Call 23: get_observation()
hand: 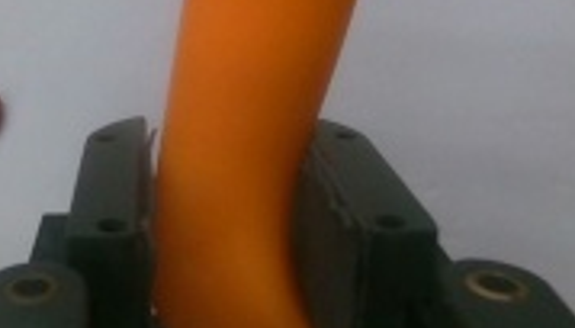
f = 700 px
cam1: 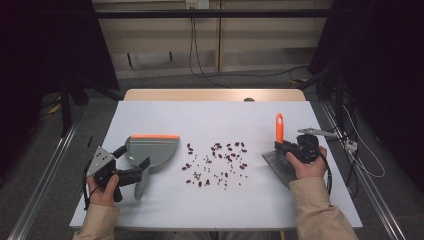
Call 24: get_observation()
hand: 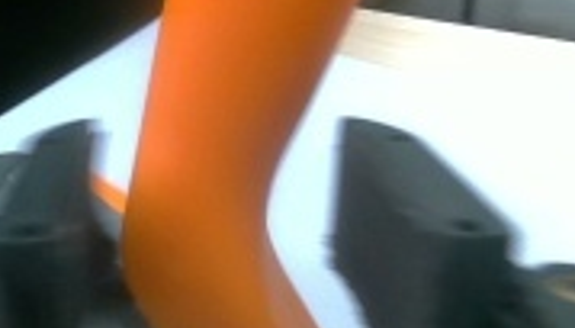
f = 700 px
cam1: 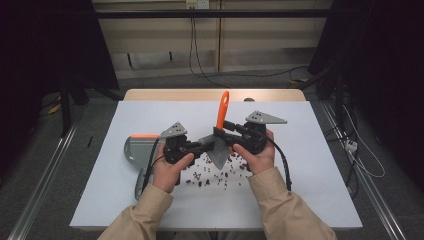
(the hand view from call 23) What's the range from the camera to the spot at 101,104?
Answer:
approx. 20.2 centimeters
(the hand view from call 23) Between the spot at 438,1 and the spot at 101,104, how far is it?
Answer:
approx. 10.2 centimeters
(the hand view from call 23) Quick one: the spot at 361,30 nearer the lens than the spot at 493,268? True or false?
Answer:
false
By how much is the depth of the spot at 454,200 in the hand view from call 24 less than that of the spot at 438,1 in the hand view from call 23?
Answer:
12.9 centimeters
